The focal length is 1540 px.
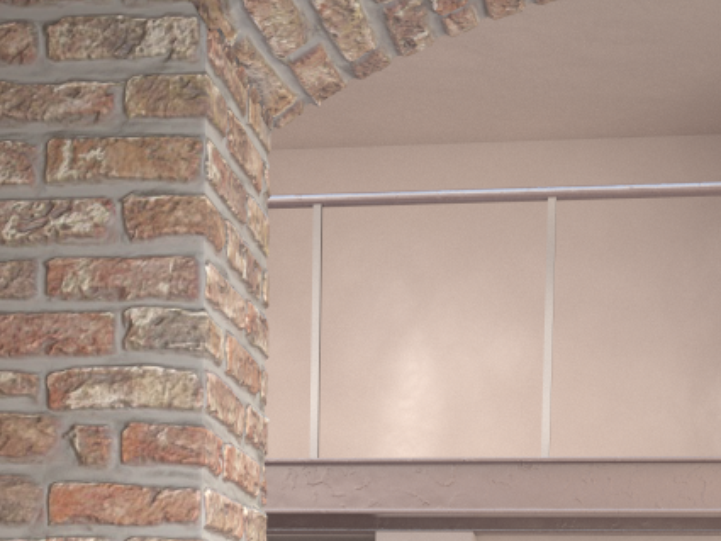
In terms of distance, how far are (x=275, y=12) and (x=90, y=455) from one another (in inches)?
26.0

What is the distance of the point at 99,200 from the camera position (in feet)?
7.51

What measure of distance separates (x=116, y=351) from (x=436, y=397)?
20.7 feet

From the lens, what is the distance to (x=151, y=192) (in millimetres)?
2289

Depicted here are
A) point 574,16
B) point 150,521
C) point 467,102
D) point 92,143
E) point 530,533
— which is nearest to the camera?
point 150,521

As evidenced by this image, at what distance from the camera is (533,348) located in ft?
27.8

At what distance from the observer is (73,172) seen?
7.57ft

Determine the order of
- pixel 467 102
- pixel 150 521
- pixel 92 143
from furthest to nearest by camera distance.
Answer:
pixel 467 102
pixel 92 143
pixel 150 521

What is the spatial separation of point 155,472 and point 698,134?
6806 millimetres

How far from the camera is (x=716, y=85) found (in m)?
8.02

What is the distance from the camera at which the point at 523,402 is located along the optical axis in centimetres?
841

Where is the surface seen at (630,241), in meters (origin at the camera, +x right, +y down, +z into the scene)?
(1.40, -0.14, 8.55)

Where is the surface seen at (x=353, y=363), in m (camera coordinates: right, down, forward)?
(-0.04, 0.48, 8.62)

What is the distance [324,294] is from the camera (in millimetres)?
8739

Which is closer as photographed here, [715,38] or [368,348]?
[715,38]

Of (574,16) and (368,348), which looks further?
(368,348)

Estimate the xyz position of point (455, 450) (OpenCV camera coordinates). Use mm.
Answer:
(506, 909, 8413)

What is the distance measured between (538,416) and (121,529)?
6.35 m

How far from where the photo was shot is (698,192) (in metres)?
5.95

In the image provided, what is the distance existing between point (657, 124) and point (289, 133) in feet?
6.19

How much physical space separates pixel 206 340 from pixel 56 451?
10.3 inches

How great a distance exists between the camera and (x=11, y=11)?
2.39 metres
